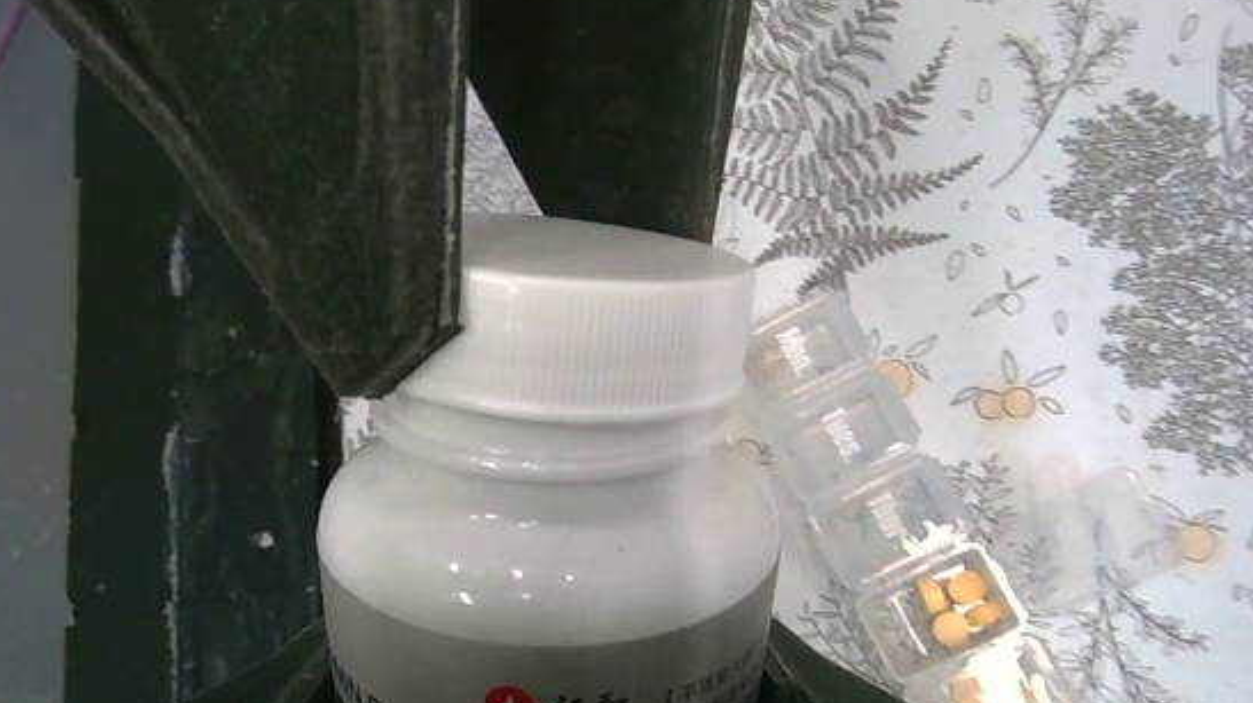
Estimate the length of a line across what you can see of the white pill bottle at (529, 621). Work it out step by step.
Physical size ≈ 4.6 cm
Opposite edges: (328, 621), (768, 621)
Size in pixels = 768 − 328 = 440 px
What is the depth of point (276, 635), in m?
0.34
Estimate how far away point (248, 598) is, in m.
0.34
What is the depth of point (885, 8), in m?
0.30
